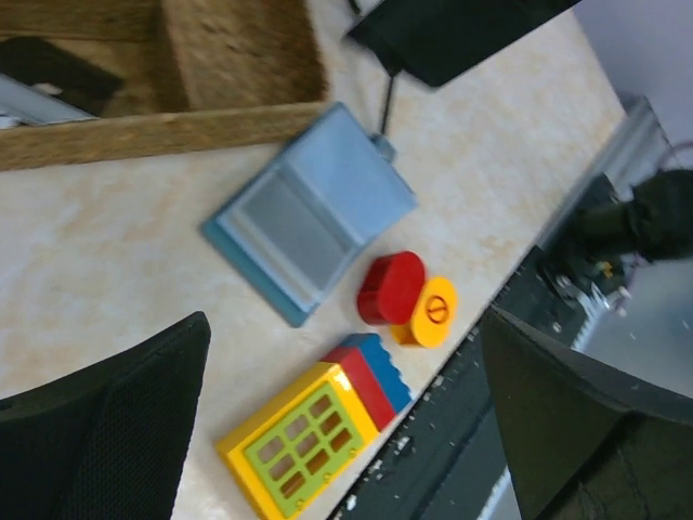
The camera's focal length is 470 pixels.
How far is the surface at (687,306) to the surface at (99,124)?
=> Approx. 777 mm
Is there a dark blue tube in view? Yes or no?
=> No
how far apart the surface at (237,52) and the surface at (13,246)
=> Approx. 211 mm
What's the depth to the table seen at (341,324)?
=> Approx. 379 mm
